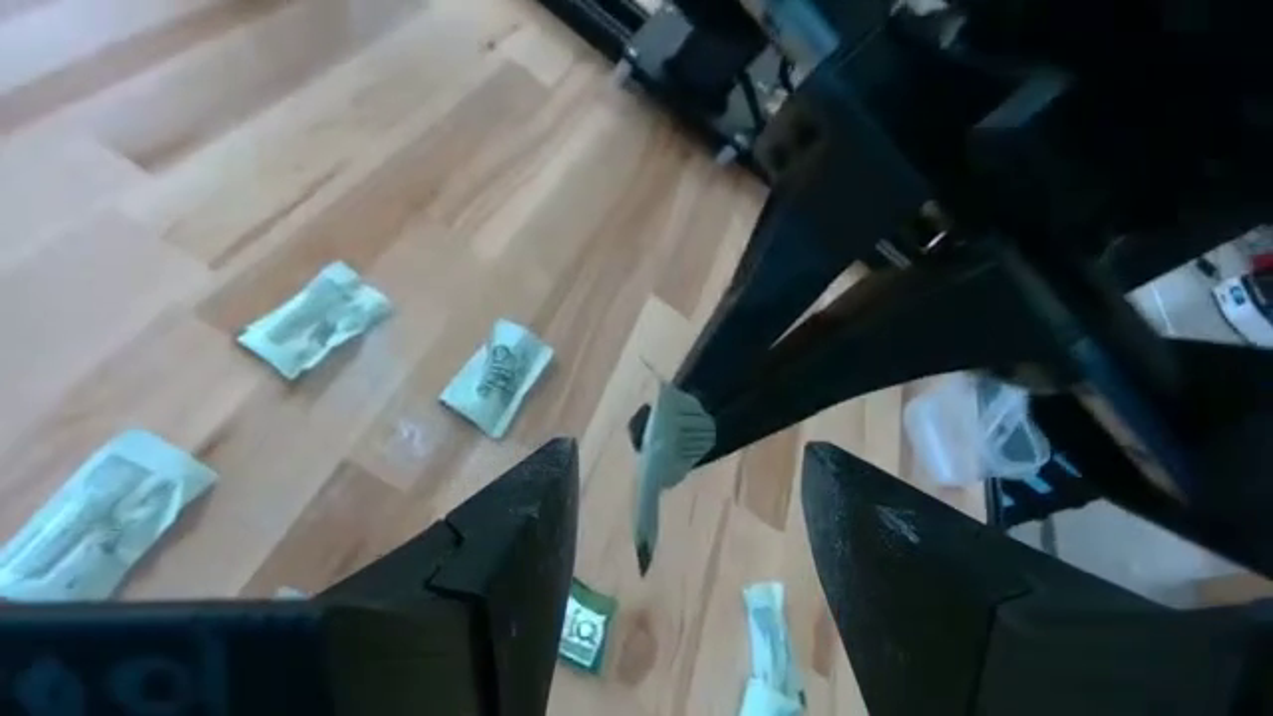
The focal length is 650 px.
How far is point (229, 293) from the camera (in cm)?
26.6
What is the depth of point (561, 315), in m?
0.360
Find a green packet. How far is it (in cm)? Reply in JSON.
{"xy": [589, 607], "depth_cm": 27.9}
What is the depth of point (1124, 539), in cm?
238.0
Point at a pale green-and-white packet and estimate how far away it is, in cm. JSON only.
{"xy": [339, 307], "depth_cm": 28.8}
